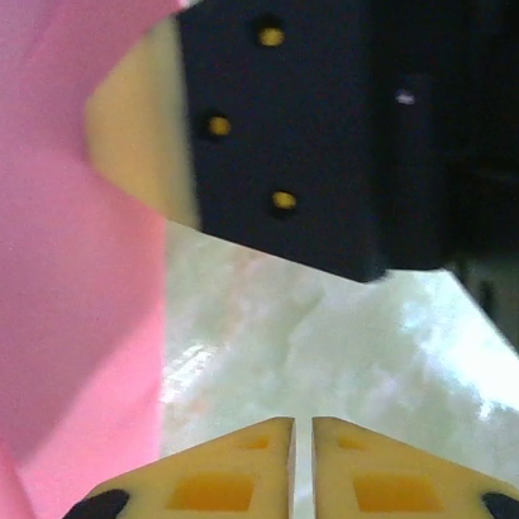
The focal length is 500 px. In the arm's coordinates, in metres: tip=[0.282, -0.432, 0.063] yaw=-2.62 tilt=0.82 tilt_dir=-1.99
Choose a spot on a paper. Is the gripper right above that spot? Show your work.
Paper: pixel (31, 268)
Where the gripper would land: (182, 356)
Offset right in the picture ≈ -0.036 m
Offset up in the picture ≈ 0.025 m
Picture right, in the arm's axes = (cos(yaw), sin(yaw)) = (cos(-2.62), sin(-2.62)) = (-0.867, -0.498)
Picture up, in the arm's axes = (-sin(yaw), cos(yaw)) = (0.498, -0.867)
Move = offset right × picture right + offset up × picture up = -0.036 × (-0.867, -0.498) + 0.025 × (0.498, -0.867) = (0.044, -0.004) m
Goal = tip + move = (0.282, -0.432) + (0.044, -0.004) = (0.326, -0.436) m
Length of the move = √(0.044² + (-0.004)²) = 0.044 m
Lined up (within 0.02 m)? 0.044 ≥ 0.02, so no
